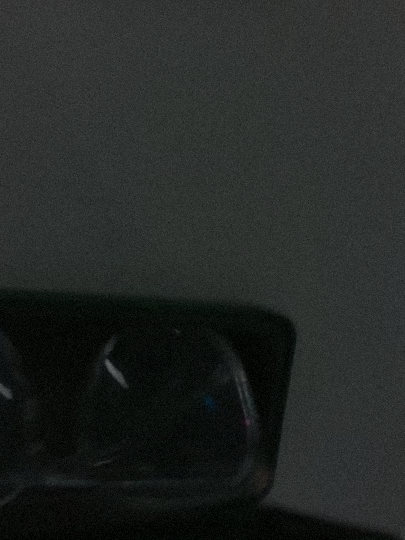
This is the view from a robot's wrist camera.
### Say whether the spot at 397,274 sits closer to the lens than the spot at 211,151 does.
No.

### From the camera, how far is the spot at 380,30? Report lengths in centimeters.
29.5 cm.

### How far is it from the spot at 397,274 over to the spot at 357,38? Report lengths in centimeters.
8.6 cm.

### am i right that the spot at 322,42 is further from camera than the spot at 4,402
Yes.

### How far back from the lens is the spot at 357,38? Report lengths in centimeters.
29.1 cm.

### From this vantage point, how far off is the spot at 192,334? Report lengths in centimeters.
25.8 cm.

